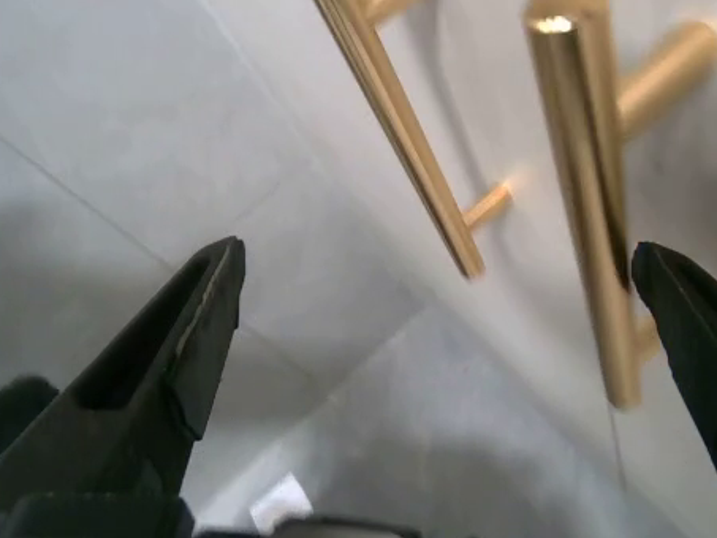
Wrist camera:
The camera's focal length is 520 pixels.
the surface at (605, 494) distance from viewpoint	616 mm
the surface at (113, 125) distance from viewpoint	495 mm
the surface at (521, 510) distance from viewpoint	651 mm
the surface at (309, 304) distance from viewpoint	735 mm
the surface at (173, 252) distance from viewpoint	598 mm
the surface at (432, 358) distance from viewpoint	835 mm
